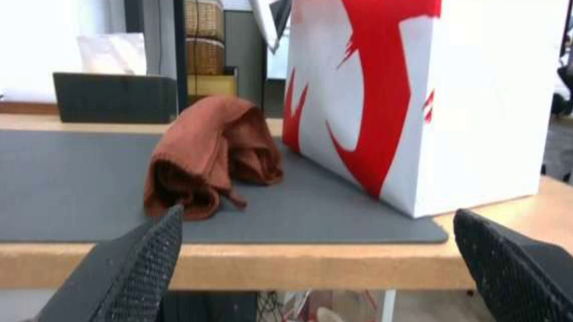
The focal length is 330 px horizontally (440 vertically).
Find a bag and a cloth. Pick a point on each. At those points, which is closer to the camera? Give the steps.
Bag: at (423, 58), depth ≈ 27.3 cm
Cloth: at (218, 142), depth ≈ 31.7 cm
Depths: 27.3 < 31.7
Closer: bag
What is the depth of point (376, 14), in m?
0.301
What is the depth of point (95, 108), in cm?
69.7
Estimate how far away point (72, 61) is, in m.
0.791
